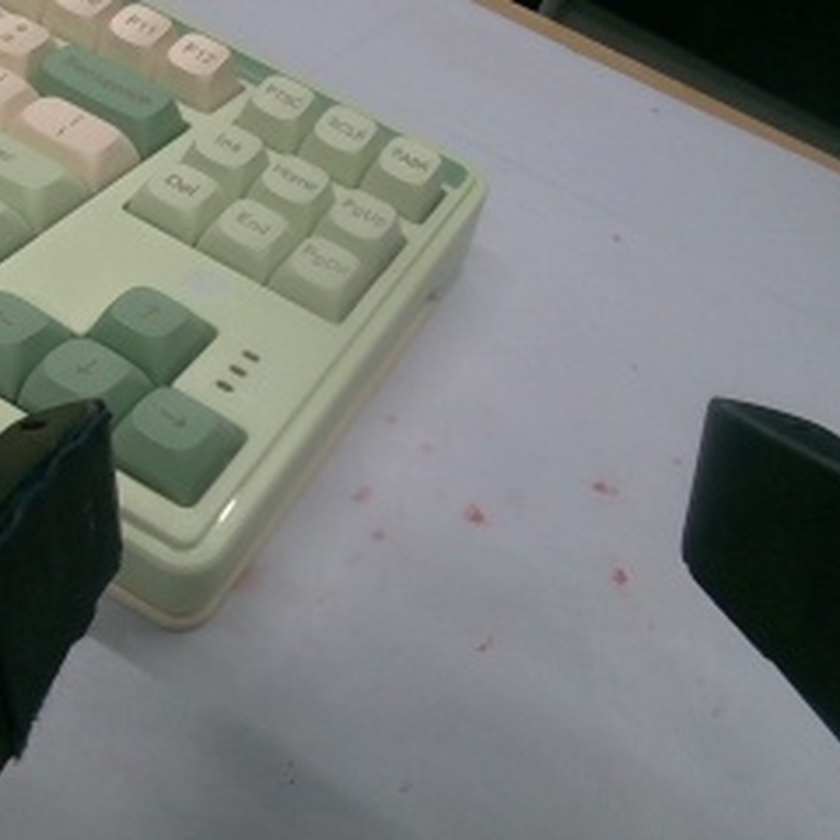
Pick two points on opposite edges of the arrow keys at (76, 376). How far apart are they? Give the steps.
Physical size ~ 2.0 cm
Opposite edges: (34, 373), (150, 383)
Apparent size = sqrt((150 - 34)**2 + (383 - 373)**2) = 116 px
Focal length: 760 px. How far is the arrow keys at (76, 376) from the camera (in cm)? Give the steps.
Distance from the camera = focal length * physical size / apparent size = 760 * 2.0 / 116 = 13.1 cm
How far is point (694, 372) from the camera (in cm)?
24.1
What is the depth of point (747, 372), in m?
0.250
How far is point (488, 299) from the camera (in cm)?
23.6
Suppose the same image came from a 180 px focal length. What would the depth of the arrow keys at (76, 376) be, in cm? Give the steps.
Distance from the camera = focal length * physical size / apparent size = 180 * 2.0 / 116 = 3.1 cm
